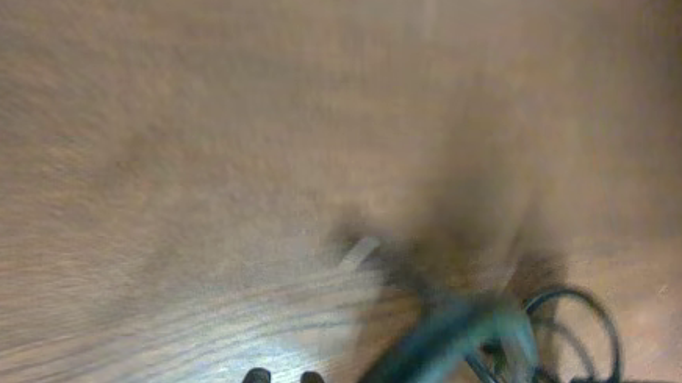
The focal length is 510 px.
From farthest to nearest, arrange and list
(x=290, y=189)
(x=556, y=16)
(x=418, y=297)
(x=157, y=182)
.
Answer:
(x=556, y=16) > (x=418, y=297) > (x=290, y=189) > (x=157, y=182)

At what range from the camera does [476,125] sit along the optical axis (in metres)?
0.432

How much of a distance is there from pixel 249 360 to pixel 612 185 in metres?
0.498

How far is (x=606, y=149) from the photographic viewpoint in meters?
0.598

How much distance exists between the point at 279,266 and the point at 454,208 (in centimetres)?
17.0

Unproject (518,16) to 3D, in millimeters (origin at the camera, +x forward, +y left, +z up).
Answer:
(492, -162, 161)

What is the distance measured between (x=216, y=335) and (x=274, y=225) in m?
0.069

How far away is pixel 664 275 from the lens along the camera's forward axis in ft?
2.269

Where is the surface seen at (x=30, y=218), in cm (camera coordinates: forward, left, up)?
(20.4, 13.2, -1.1)

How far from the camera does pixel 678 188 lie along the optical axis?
75.1 centimetres

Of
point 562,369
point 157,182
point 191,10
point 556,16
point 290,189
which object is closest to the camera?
point 157,182

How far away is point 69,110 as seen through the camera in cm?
21.9

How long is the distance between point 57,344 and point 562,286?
45.3 centimetres

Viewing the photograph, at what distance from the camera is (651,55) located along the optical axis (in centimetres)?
71.6

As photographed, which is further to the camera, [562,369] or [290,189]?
[562,369]

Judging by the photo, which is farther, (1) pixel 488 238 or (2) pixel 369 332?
(1) pixel 488 238

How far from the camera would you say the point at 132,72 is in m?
0.240

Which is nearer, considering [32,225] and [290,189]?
[32,225]

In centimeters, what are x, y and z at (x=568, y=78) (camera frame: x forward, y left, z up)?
(54.9, -23.2, 11.5)

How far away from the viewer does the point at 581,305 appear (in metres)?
0.530

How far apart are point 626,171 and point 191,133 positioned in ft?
1.833

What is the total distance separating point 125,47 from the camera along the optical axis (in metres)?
0.239

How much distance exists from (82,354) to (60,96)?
11.5 cm
